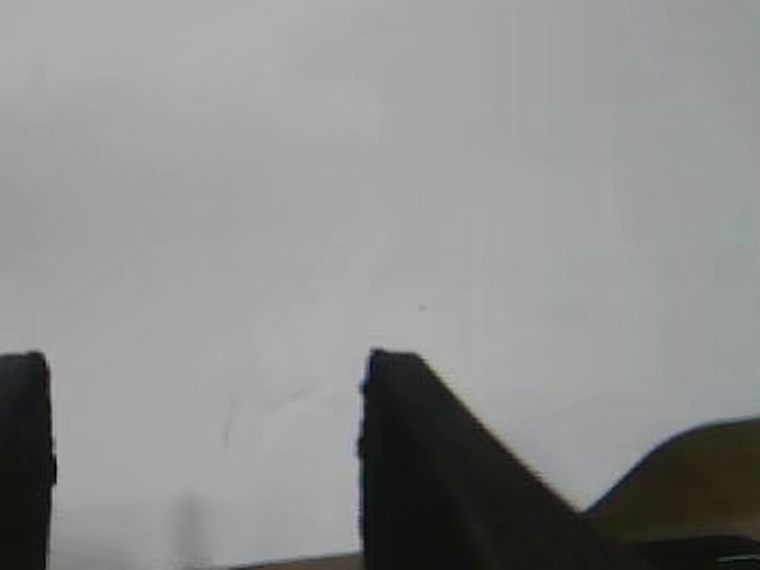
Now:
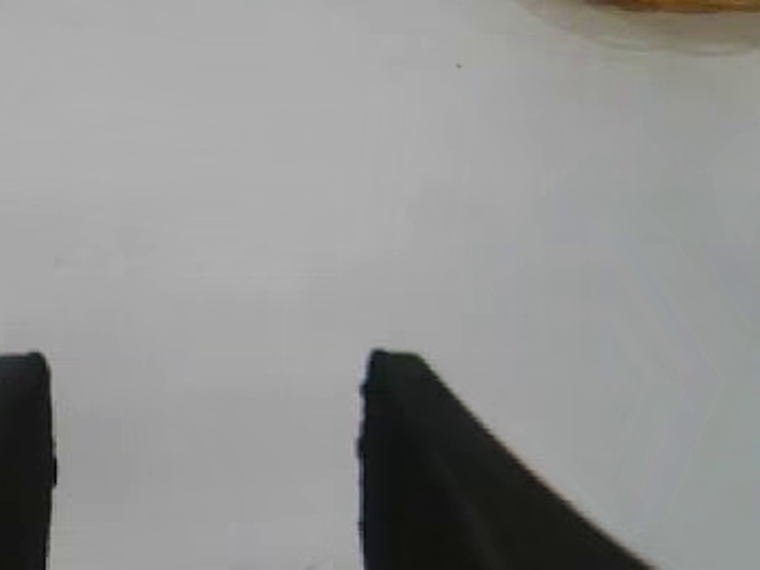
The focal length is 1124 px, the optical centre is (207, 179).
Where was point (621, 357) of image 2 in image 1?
[636, 171]
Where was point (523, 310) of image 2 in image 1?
[536, 120]
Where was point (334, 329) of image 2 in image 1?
[336, 144]
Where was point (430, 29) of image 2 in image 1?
out of view
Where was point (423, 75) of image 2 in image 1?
out of view
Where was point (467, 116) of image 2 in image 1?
out of view
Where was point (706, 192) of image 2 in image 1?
out of view
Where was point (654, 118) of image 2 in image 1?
out of view
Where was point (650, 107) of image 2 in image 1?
out of view
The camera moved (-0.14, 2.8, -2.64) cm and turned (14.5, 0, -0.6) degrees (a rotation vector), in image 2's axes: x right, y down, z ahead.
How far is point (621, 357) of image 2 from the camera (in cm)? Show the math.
Same point in image 1: (636, 171)
Lens distortion: small
Corrected for the turn = (636, 171) rotated by (-14.5, 0, 0.6) degrees = (648, 466)
Disparity in y = 466 - 357 = 109 px
Pixels from centre = 466 - 179 = 287 px
Depth = (focal length · move down - pixels from centre · move ahead) / disparity = (1124 · 2.8 - 287 · (-2.64)) / 109 = (3147.2 - (-757.68)) / 109 = 3904.88 / 109 = 35.8 cm
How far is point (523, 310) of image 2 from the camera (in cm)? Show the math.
Same point in image 1: (536, 120)
Lens distortion: small
Corrected for the turn = (536, 120) rotated by (-14.5, 0, 0.6) degrees = (541, 411)
Disparity in y = 411 - 310 = 101 px
Pixels from centre = 411 - 179 = 232 px
Depth = (focal length · move down - pixels from centre · move ahead) / disparity = (1124 · 2.8 - 232 · (-2.64)) / 101 = (3147.2 - (-612.48)) / 101 = 3759.68 / 101 = 37.2 cm
